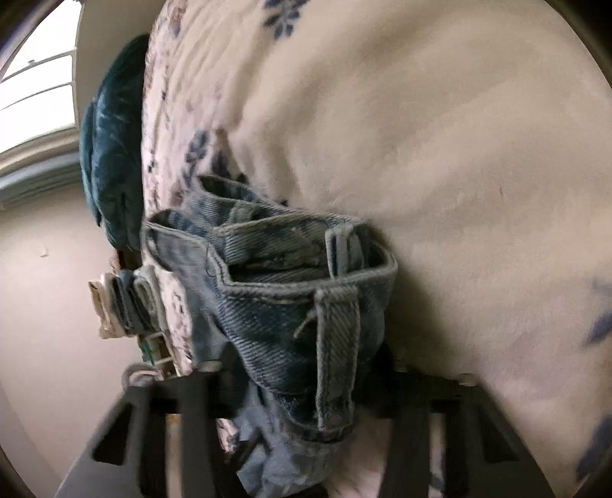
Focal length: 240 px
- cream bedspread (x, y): (x=439, y=153)
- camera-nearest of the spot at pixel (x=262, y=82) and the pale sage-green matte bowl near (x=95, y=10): can't see any pale sage-green matte bowl
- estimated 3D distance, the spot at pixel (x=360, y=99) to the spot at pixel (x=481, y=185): 5.8 centimetres
